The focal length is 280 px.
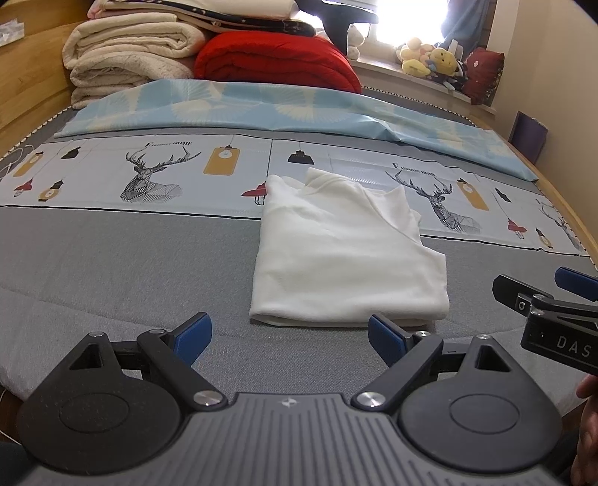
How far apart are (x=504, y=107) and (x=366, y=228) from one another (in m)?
1.59

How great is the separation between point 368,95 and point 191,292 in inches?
48.68

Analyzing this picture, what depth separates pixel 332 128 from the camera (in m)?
0.72

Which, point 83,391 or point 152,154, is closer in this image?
point 83,391

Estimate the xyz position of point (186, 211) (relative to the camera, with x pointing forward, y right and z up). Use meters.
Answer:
(0.427, -0.171, 0.063)

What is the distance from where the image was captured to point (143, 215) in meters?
0.41

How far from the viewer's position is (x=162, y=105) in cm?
71.7

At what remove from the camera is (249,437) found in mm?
48

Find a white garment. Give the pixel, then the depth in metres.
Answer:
(344, 258), 0.342 metres

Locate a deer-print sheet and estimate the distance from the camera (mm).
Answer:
[149,172], 498 mm

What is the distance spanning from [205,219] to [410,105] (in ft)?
4.03

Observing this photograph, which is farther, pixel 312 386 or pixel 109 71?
pixel 109 71

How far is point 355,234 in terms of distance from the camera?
0.38 metres

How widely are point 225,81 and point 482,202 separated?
0.86 meters

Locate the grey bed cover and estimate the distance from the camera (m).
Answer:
[112,268], 0.328 m

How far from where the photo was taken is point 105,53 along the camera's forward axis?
64.0cm

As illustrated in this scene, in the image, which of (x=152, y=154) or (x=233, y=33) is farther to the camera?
(x=233, y=33)

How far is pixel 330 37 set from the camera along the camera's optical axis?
0.85 m

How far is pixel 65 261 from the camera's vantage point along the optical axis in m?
0.32

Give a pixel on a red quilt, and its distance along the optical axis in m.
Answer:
(276, 60), 0.731 m

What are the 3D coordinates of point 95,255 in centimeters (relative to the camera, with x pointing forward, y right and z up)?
(33.9, -29.2, -0.7)

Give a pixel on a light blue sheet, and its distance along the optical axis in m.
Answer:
(262,104), 0.751 m
